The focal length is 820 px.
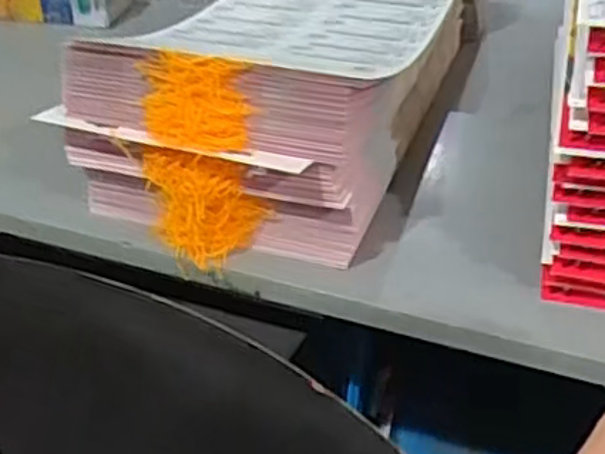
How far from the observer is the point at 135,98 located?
63.6 cm

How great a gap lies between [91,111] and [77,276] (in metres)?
0.135

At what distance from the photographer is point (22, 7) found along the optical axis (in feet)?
3.508

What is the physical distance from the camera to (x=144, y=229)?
2.331 ft

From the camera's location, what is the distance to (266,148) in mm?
601

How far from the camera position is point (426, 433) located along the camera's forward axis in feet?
2.921

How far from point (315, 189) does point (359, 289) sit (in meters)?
0.086

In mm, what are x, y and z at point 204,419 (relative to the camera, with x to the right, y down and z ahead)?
(-65, 128, 545)

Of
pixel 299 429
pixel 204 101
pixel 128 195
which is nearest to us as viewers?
pixel 299 429

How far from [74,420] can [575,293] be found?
0.371 metres

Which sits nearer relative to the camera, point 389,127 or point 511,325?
point 511,325

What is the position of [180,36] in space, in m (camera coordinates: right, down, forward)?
(-0.117, -0.183, 0.785)

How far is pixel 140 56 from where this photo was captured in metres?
0.620

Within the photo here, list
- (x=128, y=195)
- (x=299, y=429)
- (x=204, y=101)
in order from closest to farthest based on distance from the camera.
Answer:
(x=299, y=429)
(x=204, y=101)
(x=128, y=195)

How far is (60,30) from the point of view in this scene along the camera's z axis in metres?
1.064

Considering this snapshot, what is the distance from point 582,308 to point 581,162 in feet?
0.394

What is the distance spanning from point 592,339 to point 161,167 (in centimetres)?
34.5

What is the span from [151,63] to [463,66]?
1.633 feet

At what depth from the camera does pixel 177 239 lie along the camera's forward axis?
67.5cm

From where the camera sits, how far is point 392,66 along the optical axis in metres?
0.726

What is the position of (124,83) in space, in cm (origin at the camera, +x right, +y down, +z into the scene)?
(-13.9, -11.2, 63.7)

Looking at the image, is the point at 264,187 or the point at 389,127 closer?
the point at 264,187

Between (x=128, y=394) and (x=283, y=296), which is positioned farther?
(x=283, y=296)
